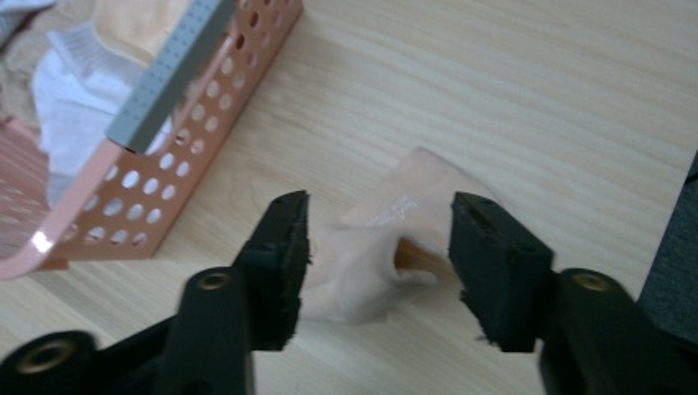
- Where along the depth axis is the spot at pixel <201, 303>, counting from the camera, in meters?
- Roughly 0.062 meters.
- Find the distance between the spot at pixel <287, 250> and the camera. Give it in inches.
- Roughly 2.9 inches.
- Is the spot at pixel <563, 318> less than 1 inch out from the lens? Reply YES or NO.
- NO.
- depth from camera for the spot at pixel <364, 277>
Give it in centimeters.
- Roughly 17.4 centimeters.
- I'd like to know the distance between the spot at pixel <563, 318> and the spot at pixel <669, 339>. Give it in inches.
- Roughly 0.5 inches.
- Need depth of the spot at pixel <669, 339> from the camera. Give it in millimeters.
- Roughly 55 millimeters.
